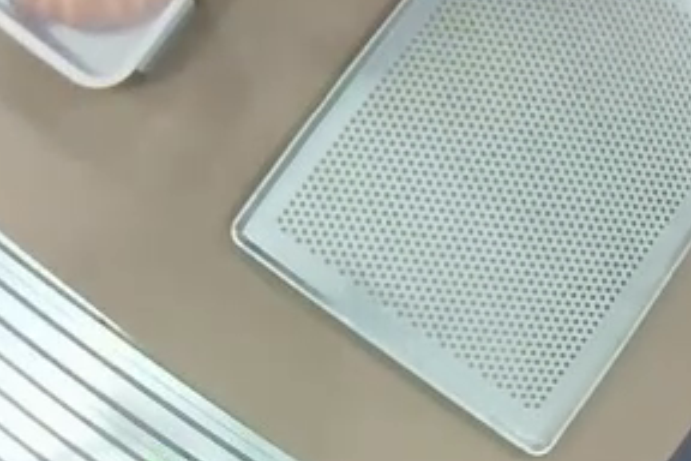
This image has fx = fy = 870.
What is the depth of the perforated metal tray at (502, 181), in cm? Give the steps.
Real span ≈ 30.6 cm
Opposite edges: (374, 39), (676, 265)
Apparent span = √((676 - 374)² + (265 - 39)²) = 377 px
Distance from the camera = focal length · real span / apparent span = 870 · 30.6 / 377 = 70.6 cm
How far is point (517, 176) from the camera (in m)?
0.688
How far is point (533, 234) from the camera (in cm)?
68.9
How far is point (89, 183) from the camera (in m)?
0.652
